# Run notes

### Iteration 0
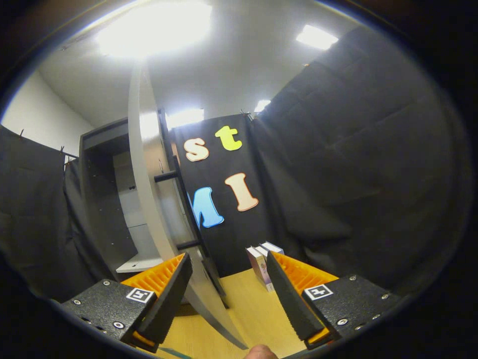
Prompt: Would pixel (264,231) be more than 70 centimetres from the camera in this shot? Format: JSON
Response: {"result": true}

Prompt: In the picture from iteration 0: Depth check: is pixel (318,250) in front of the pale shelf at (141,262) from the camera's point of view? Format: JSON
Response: {"result": false}


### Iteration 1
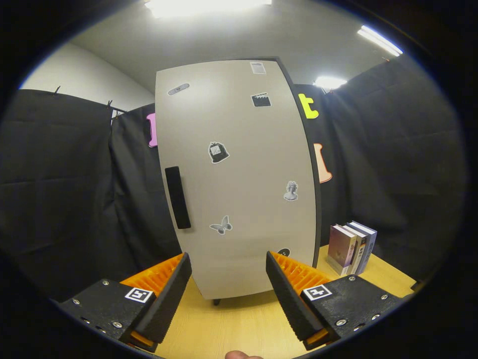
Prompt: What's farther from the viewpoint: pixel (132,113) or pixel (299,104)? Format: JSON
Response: {"result": "pixel (132,113)"}

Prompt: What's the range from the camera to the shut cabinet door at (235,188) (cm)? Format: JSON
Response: {"result_cm": 30.0}

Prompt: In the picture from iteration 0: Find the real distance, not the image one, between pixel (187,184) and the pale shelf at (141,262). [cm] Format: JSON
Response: {"result_cm": 64.7}

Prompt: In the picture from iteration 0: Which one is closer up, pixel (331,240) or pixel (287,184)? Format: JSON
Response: {"result": "pixel (331,240)"}

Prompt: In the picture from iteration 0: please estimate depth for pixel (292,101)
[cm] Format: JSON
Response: {"result_cm": 85.8}

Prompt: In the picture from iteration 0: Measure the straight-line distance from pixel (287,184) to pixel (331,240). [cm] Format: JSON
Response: {"result_cm": 49.0}

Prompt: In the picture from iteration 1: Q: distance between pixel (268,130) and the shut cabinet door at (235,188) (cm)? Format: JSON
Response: {"result_cm": 14.4}

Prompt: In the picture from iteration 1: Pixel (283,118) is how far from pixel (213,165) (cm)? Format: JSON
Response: {"result_cm": 17.8}

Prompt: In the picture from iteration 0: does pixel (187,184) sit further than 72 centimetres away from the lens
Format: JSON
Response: {"result": true}

